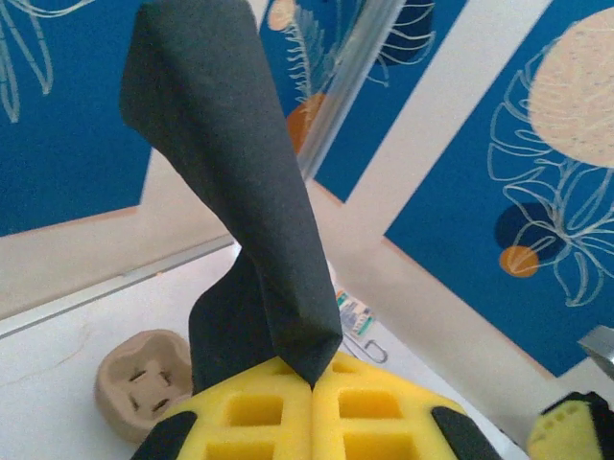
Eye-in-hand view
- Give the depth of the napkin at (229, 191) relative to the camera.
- 6.5 cm.
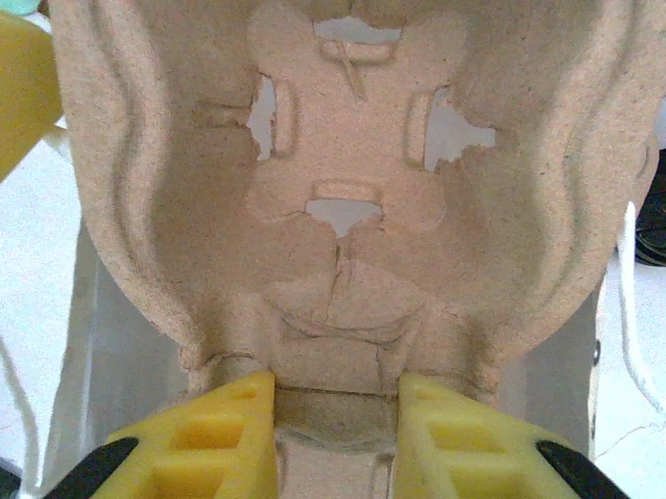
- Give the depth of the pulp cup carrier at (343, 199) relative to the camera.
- 11.6 cm.
